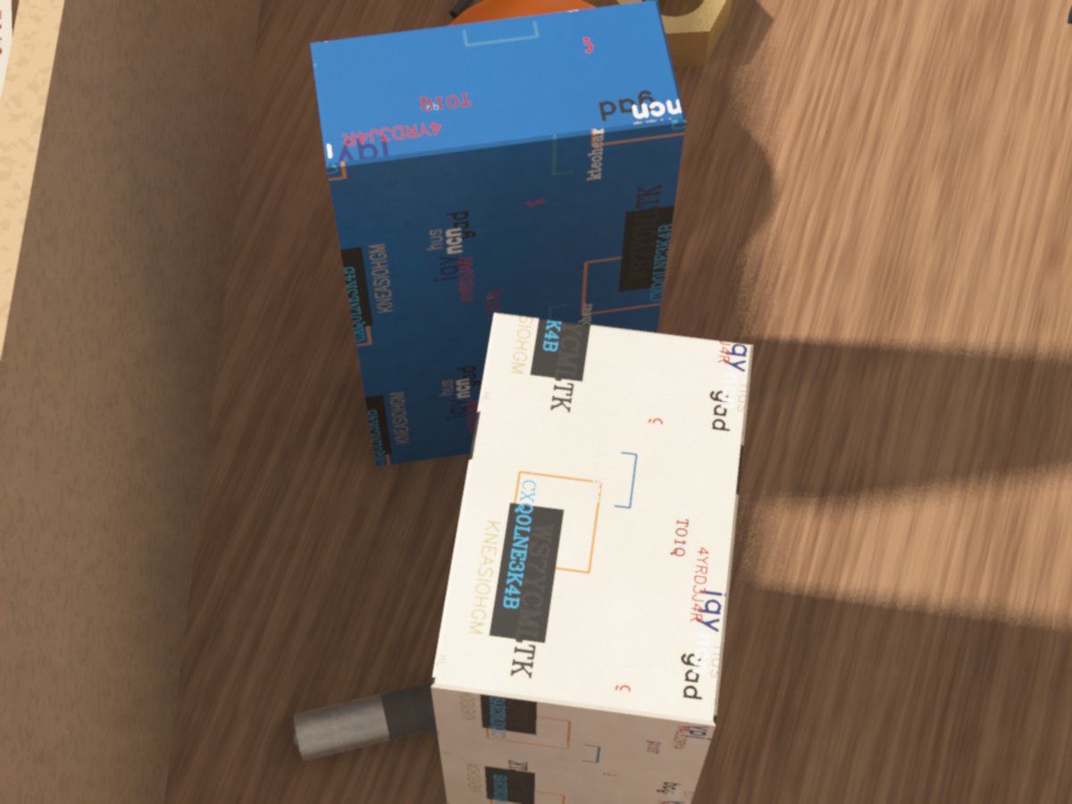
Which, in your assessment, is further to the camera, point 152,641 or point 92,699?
point 152,641

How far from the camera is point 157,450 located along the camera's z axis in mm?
538

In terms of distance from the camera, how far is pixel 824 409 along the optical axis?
623mm

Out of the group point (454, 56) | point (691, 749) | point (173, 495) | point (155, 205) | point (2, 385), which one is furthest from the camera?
point (173, 495)

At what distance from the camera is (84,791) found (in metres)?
0.464

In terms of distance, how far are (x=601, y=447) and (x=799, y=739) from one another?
0.175 metres

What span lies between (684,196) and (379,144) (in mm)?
222

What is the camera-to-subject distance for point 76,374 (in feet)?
1.454

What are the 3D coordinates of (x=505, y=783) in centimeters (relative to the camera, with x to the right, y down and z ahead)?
(-0.8, 9.7, 48.0)

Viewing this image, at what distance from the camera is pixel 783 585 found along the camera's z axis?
0.596 metres

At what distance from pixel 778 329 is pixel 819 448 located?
0.149ft

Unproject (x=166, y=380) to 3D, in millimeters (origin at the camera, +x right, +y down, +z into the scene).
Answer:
(-107, -6, 547)

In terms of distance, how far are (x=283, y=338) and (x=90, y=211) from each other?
18.5 cm

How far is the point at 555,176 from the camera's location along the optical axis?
1.555ft

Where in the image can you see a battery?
(364, 722)

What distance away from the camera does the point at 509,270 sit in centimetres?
51.2

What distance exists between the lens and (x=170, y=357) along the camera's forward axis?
0.551 m

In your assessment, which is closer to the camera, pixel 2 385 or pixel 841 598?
pixel 2 385
